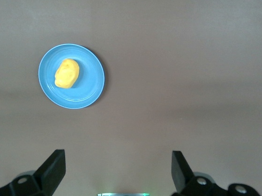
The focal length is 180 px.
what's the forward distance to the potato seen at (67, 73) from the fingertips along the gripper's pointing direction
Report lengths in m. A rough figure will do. approximately 0.35 m
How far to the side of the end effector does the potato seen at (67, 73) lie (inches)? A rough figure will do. 7 in to the left
